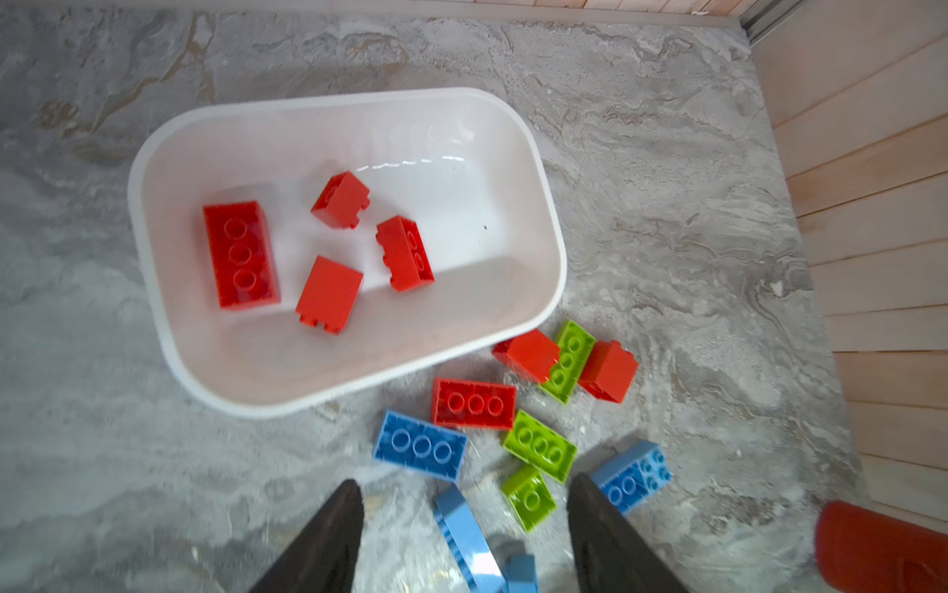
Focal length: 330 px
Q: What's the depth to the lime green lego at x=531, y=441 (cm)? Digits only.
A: 27.9
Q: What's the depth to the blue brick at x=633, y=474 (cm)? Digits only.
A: 29.7
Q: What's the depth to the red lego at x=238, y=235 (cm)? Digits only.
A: 21.6
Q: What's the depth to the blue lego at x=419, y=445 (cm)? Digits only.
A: 24.4
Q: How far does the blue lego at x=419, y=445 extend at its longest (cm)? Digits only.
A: 6.5
